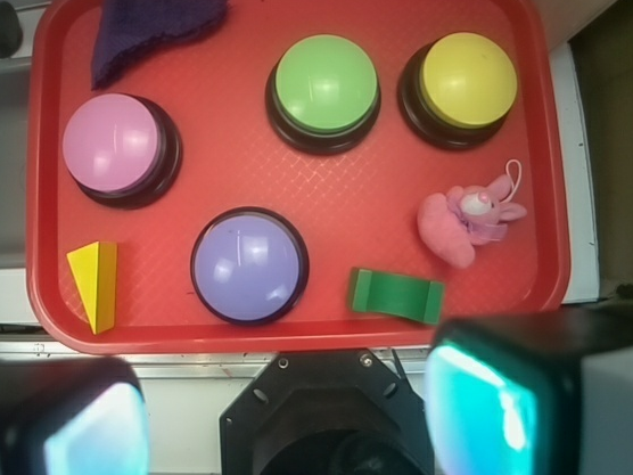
Where in the image can you see the pink button? (122, 149)
depth of the green block
[centimeters] Leave out the unit. 27.3
Give the pixel coordinates of a pink plush toy. (460, 226)
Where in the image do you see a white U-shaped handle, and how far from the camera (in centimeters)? can't see any white U-shaped handle
